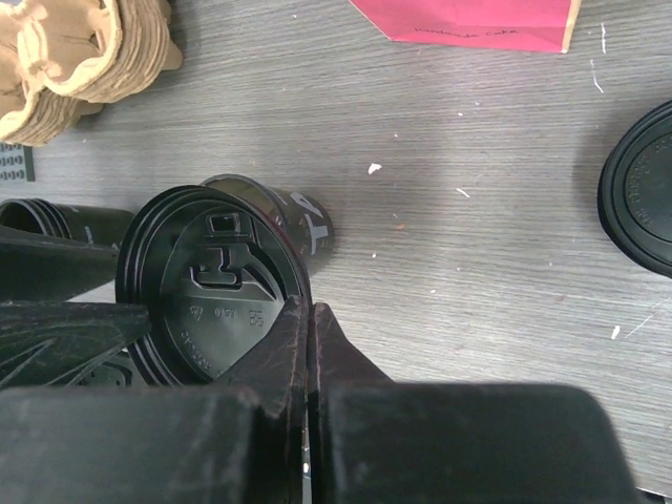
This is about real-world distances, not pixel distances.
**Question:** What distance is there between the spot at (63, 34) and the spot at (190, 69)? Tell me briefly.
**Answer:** Around 10.1 centimeters.

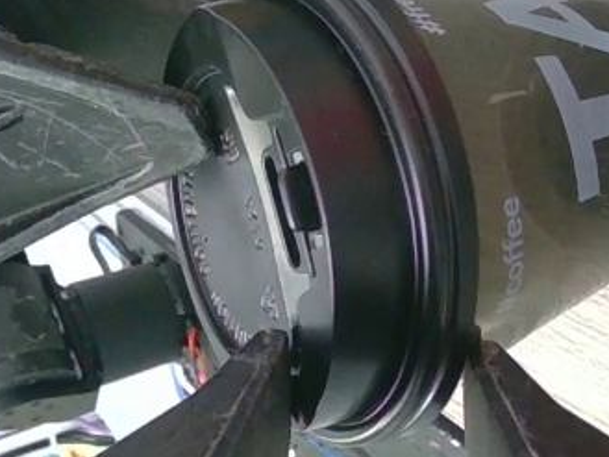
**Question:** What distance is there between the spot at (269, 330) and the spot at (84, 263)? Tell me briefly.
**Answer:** Around 49.4 centimeters.

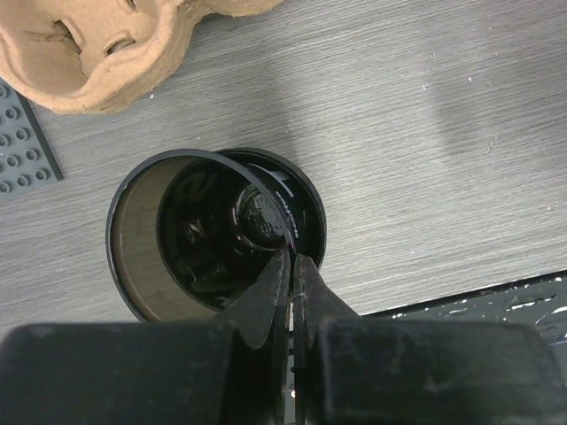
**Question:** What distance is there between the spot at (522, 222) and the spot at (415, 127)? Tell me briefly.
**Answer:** Around 12.1 centimeters.

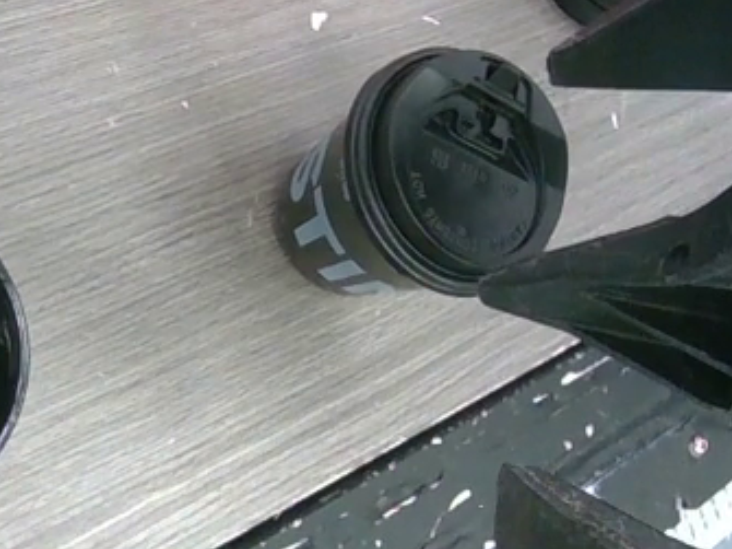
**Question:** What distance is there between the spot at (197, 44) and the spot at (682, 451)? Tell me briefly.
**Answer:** Around 32.4 centimeters.

